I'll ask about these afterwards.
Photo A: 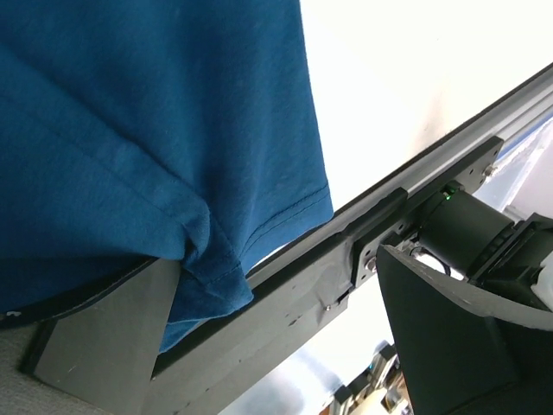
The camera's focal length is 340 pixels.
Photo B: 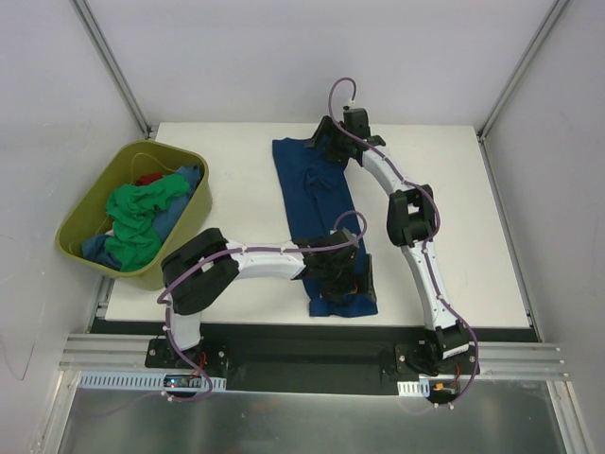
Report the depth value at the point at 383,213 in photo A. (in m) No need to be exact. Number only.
0.25
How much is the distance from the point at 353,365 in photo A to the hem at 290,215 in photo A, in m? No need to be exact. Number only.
0.48
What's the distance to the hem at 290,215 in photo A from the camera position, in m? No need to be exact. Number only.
0.17
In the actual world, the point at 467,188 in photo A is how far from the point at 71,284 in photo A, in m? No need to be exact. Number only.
0.33
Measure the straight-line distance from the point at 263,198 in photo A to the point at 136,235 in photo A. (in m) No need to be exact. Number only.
0.06
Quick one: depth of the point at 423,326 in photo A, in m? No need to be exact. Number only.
0.10
